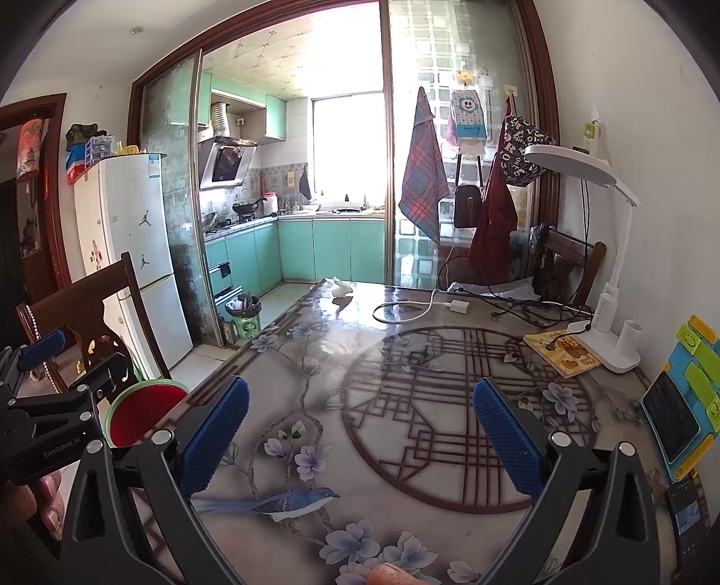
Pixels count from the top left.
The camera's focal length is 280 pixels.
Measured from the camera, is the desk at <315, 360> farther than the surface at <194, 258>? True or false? False.
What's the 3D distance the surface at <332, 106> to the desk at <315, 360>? 342.2 cm.
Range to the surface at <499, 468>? 26.2 cm.
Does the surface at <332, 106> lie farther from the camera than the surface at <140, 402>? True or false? True.
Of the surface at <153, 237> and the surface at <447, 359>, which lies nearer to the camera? The surface at <447, 359>.
